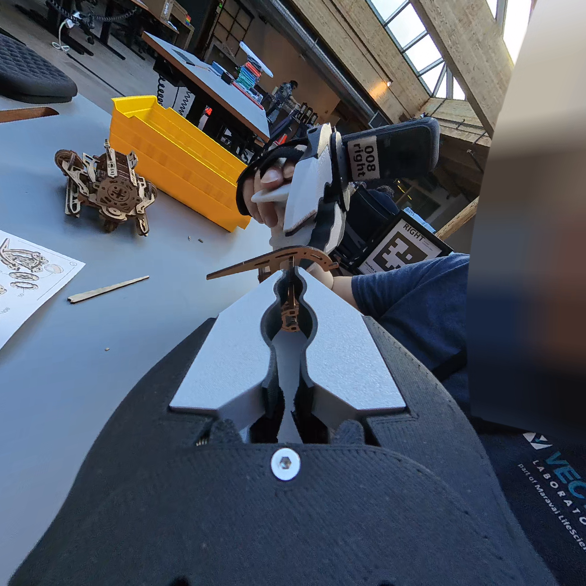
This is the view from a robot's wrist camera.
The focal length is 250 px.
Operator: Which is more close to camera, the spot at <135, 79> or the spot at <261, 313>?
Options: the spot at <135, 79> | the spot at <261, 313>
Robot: the spot at <261, 313>
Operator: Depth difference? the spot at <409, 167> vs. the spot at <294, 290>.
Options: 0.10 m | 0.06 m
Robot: 0.10 m
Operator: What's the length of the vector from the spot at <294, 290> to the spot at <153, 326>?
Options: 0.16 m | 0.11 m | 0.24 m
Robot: 0.24 m
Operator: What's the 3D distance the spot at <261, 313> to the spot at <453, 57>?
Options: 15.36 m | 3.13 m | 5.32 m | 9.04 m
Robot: 5.32 m
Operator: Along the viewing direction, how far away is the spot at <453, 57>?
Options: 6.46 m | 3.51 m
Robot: 3.51 m
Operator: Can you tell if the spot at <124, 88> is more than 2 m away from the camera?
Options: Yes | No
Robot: Yes
